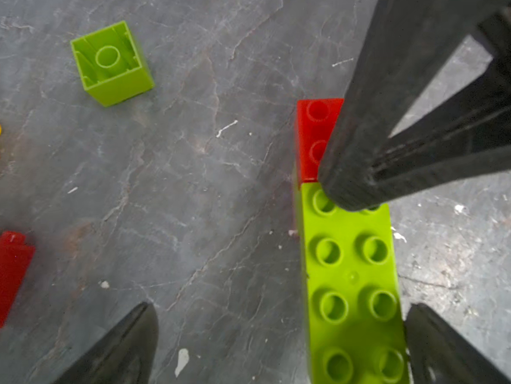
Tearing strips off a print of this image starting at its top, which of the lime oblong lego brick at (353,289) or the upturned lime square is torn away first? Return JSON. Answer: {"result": "the upturned lime square"}
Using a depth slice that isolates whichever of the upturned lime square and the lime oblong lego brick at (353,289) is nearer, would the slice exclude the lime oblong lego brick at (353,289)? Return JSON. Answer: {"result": "no"}
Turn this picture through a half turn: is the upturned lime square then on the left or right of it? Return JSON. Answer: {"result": "right"}
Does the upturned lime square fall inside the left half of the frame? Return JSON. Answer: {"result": "yes"}
